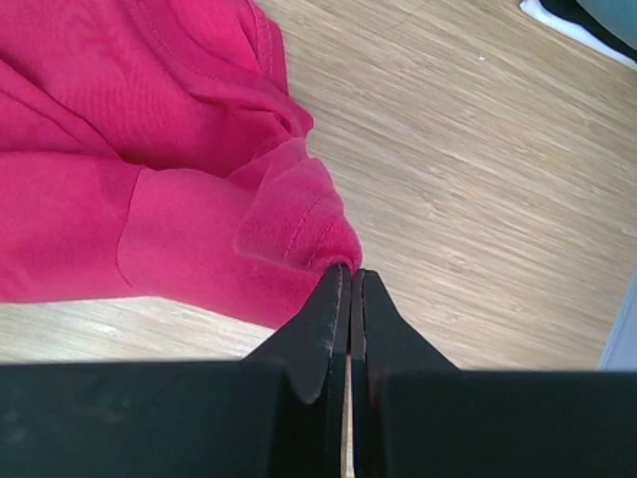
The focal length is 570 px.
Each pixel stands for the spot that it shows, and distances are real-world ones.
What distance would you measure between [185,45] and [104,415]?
307 millimetres

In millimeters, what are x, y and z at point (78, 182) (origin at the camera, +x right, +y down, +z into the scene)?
(-122, -29, 297)

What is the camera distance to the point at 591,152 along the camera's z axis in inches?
15.69

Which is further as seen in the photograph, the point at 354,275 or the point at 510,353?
the point at 510,353

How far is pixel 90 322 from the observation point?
345 mm

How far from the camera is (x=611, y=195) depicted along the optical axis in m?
0.407

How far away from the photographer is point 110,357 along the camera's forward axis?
351 millimetres

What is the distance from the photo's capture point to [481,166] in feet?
1.254

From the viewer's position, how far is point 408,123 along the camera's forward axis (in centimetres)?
36.7

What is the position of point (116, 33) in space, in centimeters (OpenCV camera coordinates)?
(-10.5, -10.7, 29.7)

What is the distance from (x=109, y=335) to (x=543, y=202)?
0.992 ft

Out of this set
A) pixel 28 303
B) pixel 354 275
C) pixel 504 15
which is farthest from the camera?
pixel 504 15

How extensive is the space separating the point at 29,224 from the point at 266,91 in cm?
14.2

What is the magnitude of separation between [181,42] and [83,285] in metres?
0.140

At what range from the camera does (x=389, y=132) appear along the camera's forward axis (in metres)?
0.365

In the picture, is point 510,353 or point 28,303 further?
point 510,353

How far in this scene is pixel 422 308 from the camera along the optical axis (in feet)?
1.276

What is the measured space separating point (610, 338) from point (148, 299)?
1.117ft

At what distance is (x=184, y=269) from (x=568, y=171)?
28.3cm

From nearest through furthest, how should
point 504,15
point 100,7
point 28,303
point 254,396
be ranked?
point 254,396 < point 100,7 < point 28,303 < point 504,15

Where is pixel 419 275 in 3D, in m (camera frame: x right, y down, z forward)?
(0.069, 0.024, 0.385)

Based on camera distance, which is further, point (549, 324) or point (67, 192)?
point (549, 324)

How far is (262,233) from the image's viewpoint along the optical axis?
16.0cm
